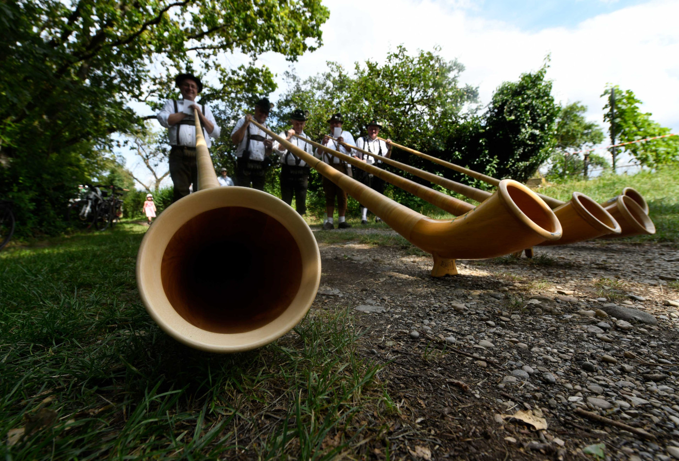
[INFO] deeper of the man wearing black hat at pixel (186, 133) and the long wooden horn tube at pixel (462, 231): the man wearing black hat
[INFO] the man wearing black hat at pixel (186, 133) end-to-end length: 1.42 m
